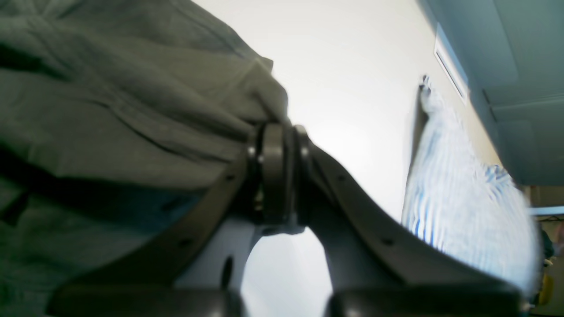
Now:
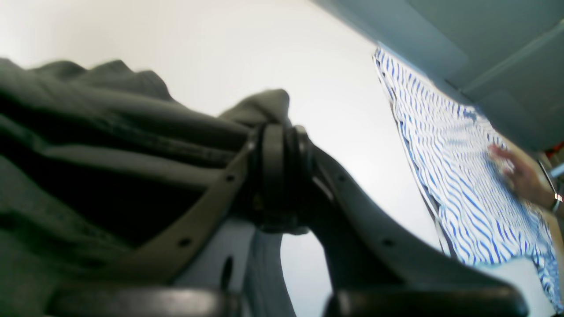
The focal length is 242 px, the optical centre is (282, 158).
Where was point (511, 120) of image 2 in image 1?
[519, 151]
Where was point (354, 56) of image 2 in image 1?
[403, 44]
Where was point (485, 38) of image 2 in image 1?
[550, 65]
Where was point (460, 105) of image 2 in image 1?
[481, 126]
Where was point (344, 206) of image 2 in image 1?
on the gripper
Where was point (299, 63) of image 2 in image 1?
[335, 45]
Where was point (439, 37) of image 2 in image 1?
[505, 44]
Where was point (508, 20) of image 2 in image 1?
out of view
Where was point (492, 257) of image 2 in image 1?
hidden
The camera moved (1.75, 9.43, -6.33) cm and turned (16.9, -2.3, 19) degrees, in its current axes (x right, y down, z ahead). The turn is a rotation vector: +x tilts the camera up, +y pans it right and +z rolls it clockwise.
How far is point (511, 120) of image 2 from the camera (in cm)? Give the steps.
In image 1: (519, 151)
Lens distortion: small
With the camera's turn undone = (519, 151) rotated by (-16.9, 2.3, -19) degrees = (531, 141)
Shift in y = 141 - 120 = 21 px
Pixels from centre = 141 - 158 = -17 px
Depth = (focal length * move down - pixels from centre * move ahead) / shift = (242 * 9.43 - (-17) * (-6.33)) / 21 = (2282.06 - 107.61) / 21 = 2174.45 / 21 = 103.5 cm
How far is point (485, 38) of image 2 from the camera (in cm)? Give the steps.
In image 1: (550, 65)
Lens distortion: too large to triangulate
Depth by eye: about 75.1 cm
